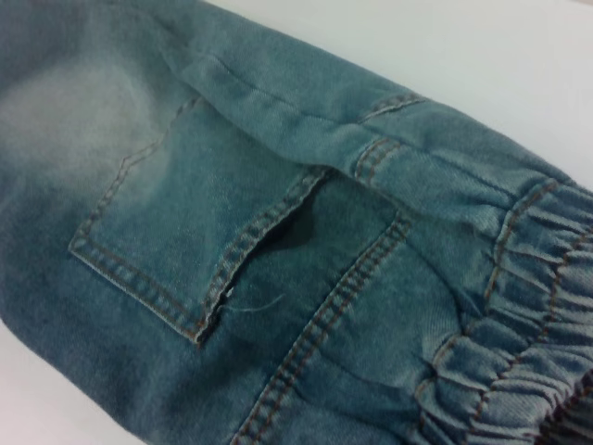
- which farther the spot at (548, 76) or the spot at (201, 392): spot at (548, 76)
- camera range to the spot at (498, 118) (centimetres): 28.1
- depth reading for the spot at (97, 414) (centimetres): 25.0
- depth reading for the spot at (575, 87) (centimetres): 27.8
